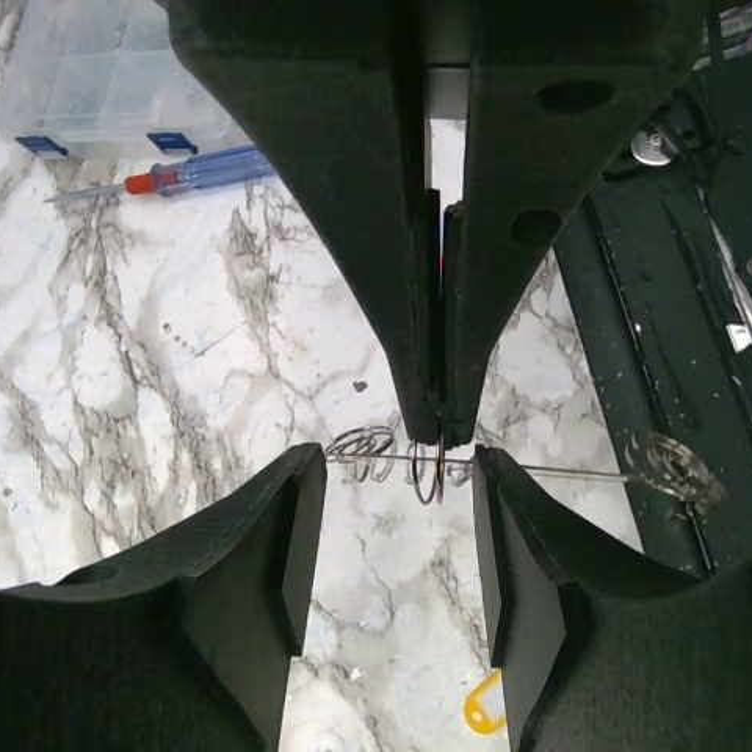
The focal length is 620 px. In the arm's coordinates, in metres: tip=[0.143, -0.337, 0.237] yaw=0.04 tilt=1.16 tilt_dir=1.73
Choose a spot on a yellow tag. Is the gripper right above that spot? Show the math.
Yellow tag: pixel (484, 712)
Going straight down, the gripper lands at: (511, 512)
Gap right in the image ≈ -0.019 m
Gap up in the image ≈ -0.106 m
Image right, in the arm's axes = (cos(yaw), sin(yaw)) = (cos(0.04), sin(0.04)) = (0.999, 0.040)
Image up, in the arm's axes = (-sin(yaw), cos(yaw)) = (-0.040, 0.999)
Move = gap right × image right + gap up × image up = -0.019 × (0.999, 0.040) + (-0.106) × (-0.040, 0.999) = (-0.015, -0.107) m
Target = tip + move = (0.143, -0.337) + (-0.015, -0.107) = (0.128, -0.444) m
Distance to move = √((-0.015)² + (-0.107)²) = 0.108 m
Lined up (within 0.02 m)? 0.108 ≥ 0.02, so no
